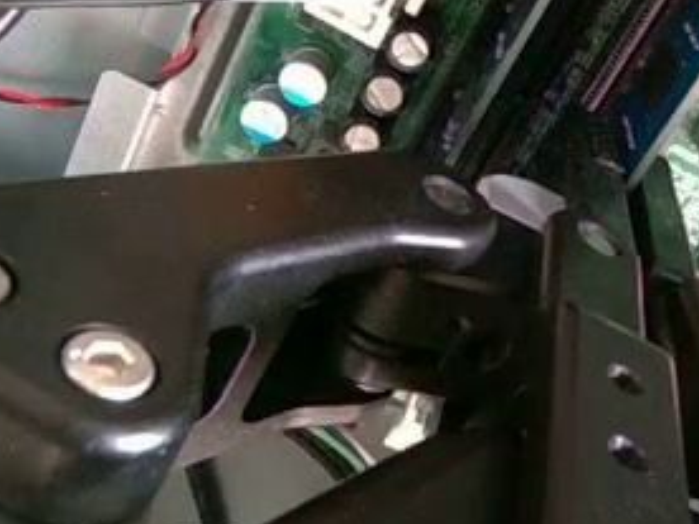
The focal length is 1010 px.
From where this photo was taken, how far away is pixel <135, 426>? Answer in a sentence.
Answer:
From where the picture was taken, pixel <135, 426> is about 73 mm away.
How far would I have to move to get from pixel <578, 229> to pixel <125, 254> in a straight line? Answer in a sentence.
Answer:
A string stretched from pixel <578, 229> to pixel <125, 254> would measure 60 mm.
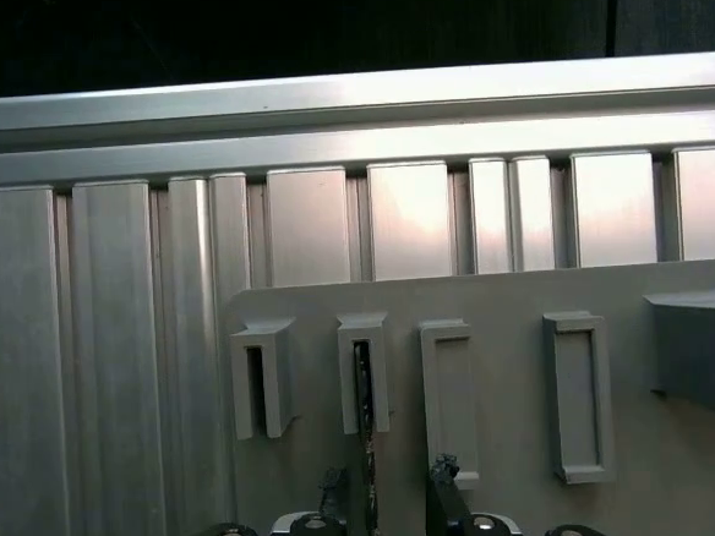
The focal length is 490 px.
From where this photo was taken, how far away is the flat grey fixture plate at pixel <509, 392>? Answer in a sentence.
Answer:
From where the picture was taken, the flat grey fixture plate at pixel <509, 392> is about 181 mm away.
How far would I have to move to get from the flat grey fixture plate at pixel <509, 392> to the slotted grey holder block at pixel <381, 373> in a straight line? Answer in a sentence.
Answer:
A string stretched from the flat grey fixture plate at pixel <509, 392> to the slotted grey holder block at pixel <381, 373> would measure 54 mm.
